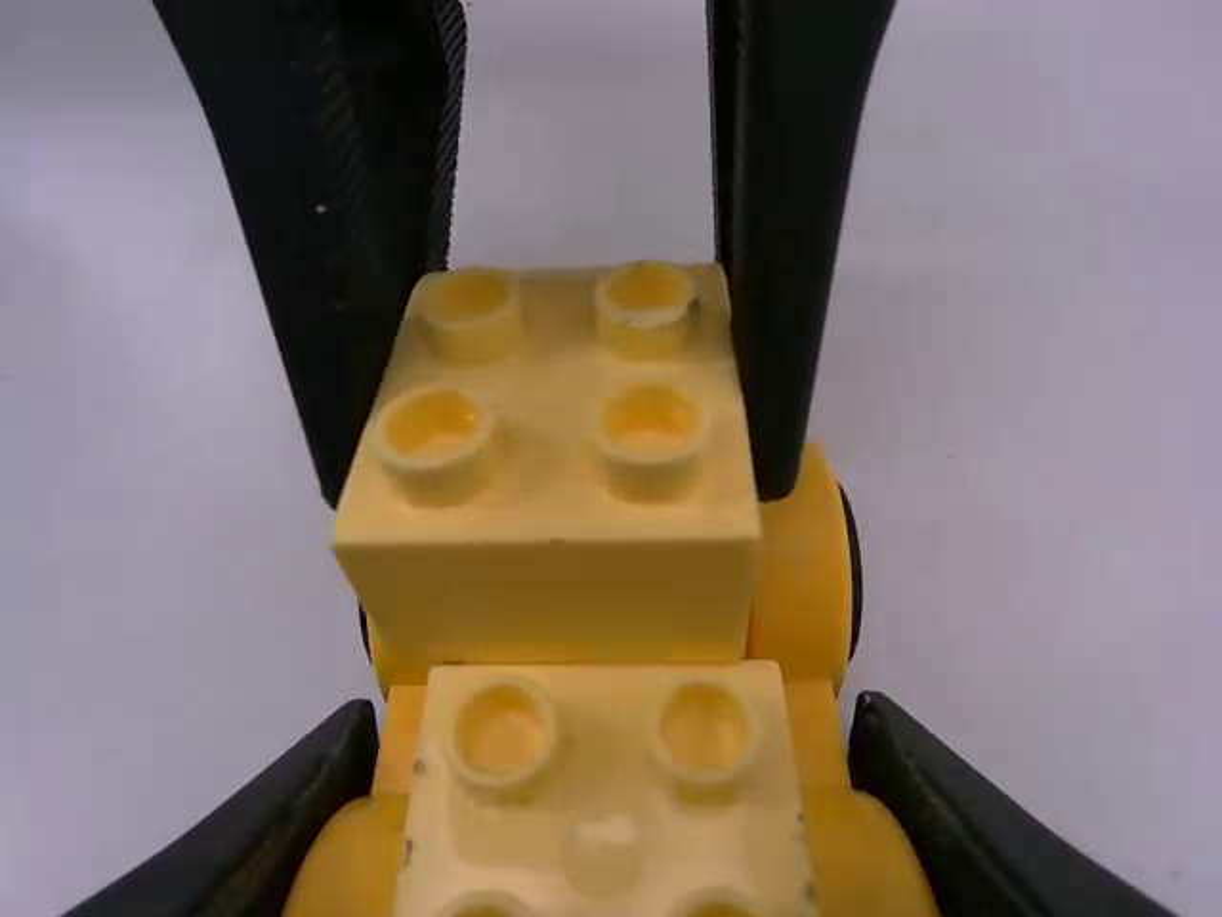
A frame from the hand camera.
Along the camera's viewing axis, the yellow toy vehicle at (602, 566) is 6.0 cm out.
